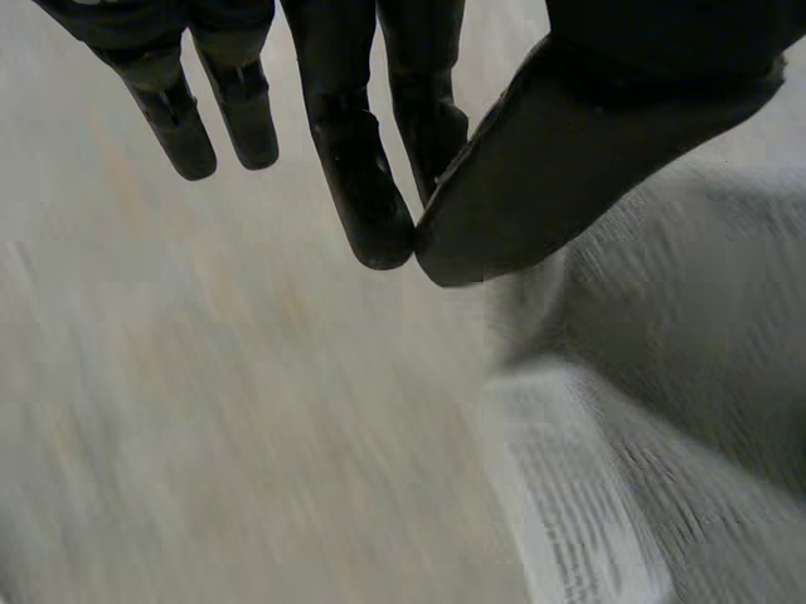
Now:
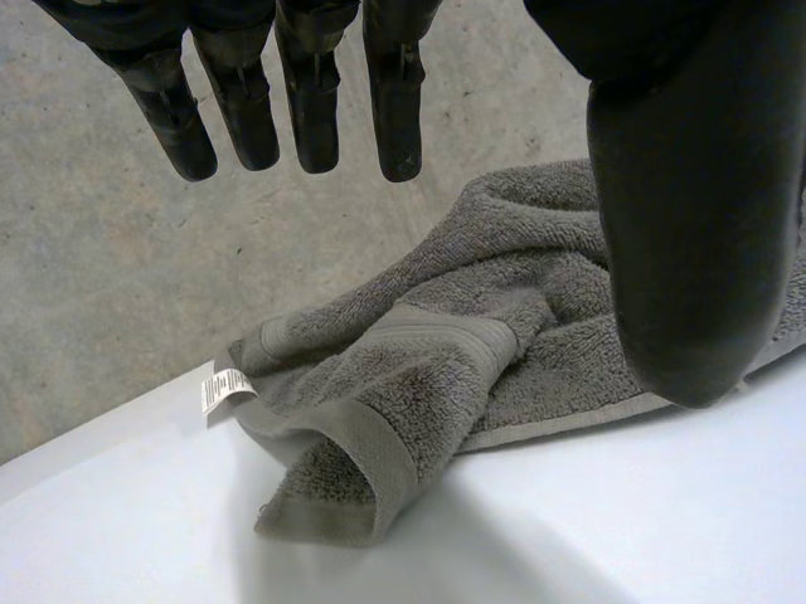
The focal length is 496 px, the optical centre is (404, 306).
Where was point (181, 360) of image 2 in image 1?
out of view
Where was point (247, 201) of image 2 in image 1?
[479, 516]
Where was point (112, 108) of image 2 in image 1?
[346, 436]
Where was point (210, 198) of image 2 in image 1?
[441, 517]
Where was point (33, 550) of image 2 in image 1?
out of view
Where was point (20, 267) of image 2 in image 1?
out of view
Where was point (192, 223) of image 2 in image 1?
[423, 550]
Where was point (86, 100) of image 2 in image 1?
[322, 431]
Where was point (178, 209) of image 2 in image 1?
[408, 535]
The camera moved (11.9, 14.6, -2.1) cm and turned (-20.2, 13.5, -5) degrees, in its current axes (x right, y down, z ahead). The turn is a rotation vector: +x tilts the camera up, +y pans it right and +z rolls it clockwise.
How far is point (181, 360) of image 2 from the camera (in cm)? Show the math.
Match in image 1: out of view, so can't triangulate
Depth ≈ 55.8 cm
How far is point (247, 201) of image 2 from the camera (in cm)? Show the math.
Match in image 1: (479, 516)
Lens distortion: small
With the camera's turn undone = (479, 516) rotated by (20.2, -13.5, 5) degrees = (349, 329)
Shift in y = 329 - 201 = 128 px
Pixels from centre = 329 - 306 = 23 px
Depth = (focal length · move down - pixels from centre · move ahead) / shift = (496 · 14.6 - 23 · (-2.1)) / 128 = (7241.6 - (-48.3)) / 128 = 7289.9 / 128 = 57.0 cm
